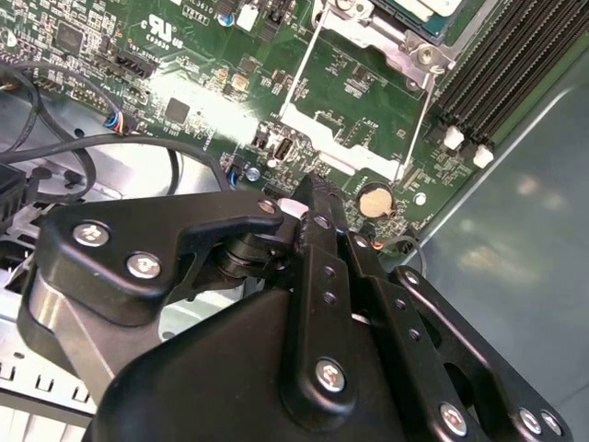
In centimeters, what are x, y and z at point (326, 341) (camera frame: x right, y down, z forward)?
(0.6, 2.3, 7.0)

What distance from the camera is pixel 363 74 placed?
182 millimetres

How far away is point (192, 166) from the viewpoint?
225 millimetres

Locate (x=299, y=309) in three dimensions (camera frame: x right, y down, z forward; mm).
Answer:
(1, 19, 76)

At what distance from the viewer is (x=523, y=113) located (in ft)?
0.630

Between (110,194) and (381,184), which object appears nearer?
(381,184)

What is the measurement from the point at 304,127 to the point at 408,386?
108 millimetres

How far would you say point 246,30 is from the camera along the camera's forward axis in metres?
0.173

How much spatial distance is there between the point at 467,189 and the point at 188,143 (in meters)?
0.163

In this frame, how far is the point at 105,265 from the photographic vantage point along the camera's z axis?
0.213 ft

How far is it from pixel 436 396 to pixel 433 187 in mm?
167

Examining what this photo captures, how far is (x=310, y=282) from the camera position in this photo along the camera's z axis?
0.085m

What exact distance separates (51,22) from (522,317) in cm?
25.2

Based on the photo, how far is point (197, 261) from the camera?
0.097 metres

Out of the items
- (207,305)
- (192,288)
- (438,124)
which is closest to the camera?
(192,288)

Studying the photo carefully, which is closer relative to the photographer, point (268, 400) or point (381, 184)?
point (268, 400)

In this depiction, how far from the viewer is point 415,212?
0.742 feet
